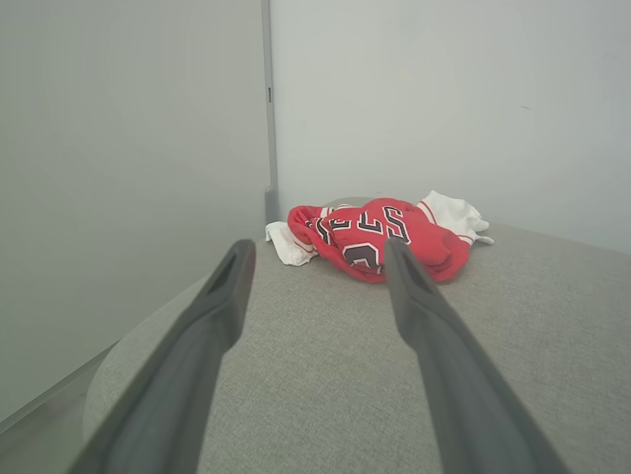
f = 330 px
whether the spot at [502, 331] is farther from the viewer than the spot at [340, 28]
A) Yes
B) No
B
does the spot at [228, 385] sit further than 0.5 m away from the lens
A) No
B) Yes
A
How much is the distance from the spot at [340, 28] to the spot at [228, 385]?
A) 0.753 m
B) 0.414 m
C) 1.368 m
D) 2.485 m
A
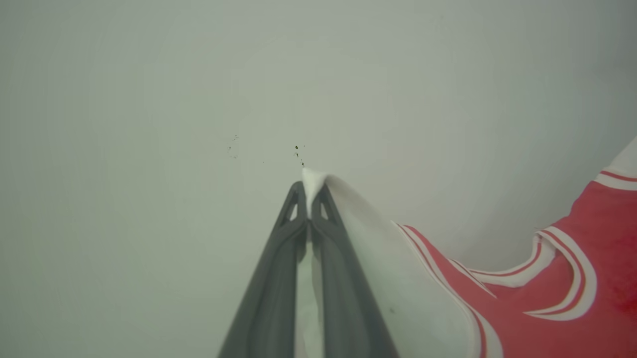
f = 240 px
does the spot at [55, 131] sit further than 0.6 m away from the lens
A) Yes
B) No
B
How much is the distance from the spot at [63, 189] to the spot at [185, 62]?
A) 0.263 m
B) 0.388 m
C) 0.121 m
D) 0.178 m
A
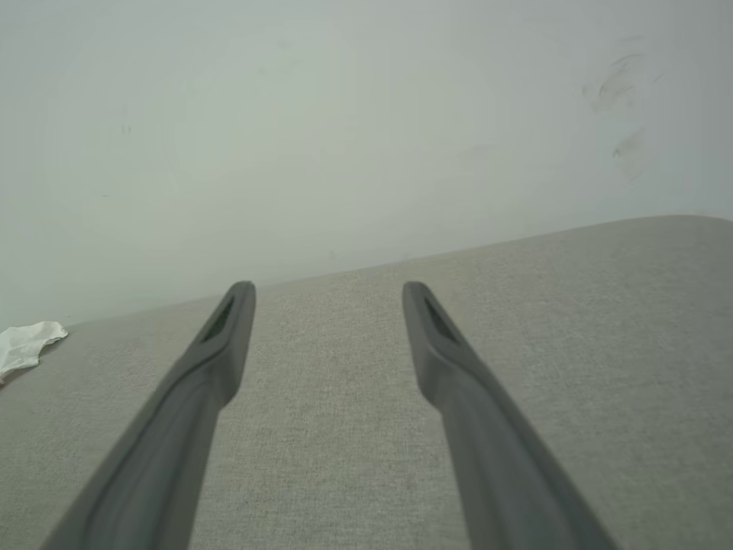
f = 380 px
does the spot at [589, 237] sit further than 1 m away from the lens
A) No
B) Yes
A
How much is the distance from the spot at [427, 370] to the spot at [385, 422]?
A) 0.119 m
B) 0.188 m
B
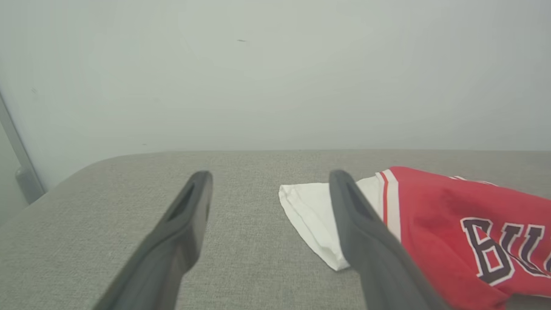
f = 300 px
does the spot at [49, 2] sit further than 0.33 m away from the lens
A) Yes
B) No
A
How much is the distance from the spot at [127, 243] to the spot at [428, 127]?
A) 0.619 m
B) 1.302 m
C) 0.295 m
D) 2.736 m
A
